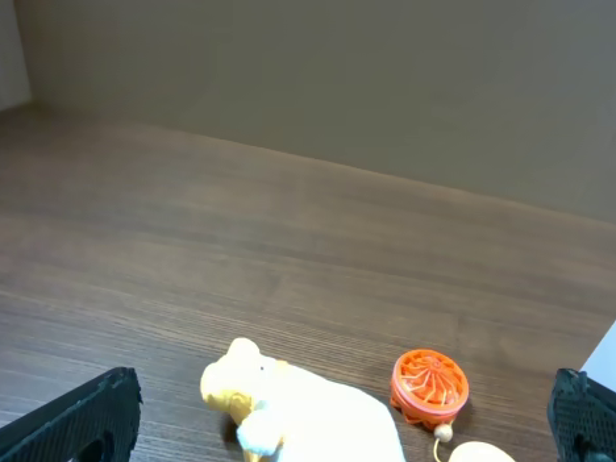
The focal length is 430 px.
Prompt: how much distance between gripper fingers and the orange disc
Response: It's 208 mm.

